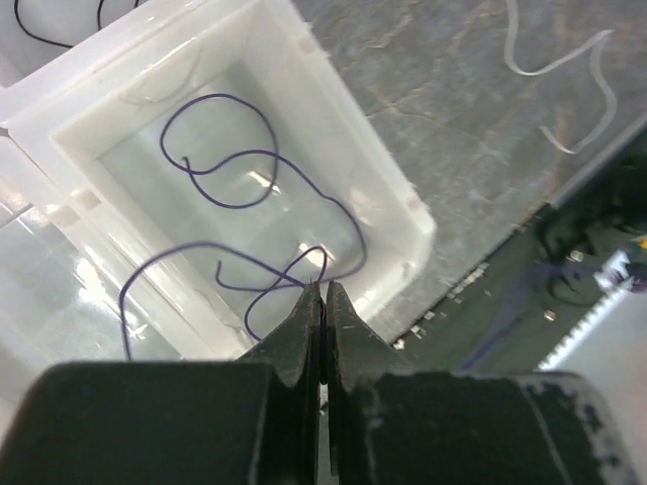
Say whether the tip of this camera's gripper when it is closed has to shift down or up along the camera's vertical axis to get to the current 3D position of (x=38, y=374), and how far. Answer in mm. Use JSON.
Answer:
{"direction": "down", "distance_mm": 53}

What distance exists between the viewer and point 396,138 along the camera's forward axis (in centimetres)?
27.5

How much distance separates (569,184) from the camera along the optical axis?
0.332 m

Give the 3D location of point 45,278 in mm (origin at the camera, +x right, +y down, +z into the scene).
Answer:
(-154, 19, 212)

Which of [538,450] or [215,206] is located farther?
[215,206]

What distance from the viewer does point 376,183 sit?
0.660 ft

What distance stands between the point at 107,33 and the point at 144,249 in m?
0.082

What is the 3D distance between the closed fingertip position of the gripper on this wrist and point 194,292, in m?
0.059

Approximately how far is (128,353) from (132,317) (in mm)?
21

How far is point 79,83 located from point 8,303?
0.445 feet

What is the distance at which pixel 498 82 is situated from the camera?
0.298 metres

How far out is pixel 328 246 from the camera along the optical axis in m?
0.266

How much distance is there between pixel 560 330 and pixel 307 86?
0.991 feet

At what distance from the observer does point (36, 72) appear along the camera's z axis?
0.142 m

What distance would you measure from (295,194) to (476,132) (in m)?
0.148

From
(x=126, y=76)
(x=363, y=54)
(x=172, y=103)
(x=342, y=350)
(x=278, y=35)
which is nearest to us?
(x=342, y=350)

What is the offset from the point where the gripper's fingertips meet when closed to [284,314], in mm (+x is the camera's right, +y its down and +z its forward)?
(-27, 28, 113)

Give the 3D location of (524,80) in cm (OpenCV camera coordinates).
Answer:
(15.1, -12.7, 30.5)

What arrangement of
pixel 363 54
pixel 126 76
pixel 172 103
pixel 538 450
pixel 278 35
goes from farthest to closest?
pixel 363 54 → pixel 172 103 → pixel 278 35 → pixel 126 76 → pixel 538 450

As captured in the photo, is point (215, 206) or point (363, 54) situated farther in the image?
point (363, 54)

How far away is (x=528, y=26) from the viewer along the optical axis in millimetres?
301

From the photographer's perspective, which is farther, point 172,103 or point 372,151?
point 172,103

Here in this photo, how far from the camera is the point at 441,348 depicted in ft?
1.000

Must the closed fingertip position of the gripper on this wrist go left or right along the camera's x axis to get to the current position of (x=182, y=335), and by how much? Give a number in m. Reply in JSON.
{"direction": "left", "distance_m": 0.060}

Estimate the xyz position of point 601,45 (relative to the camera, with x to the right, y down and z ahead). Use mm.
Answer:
(226, -165, 327)

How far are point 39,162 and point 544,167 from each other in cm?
33.4

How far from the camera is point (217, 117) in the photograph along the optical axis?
231mm
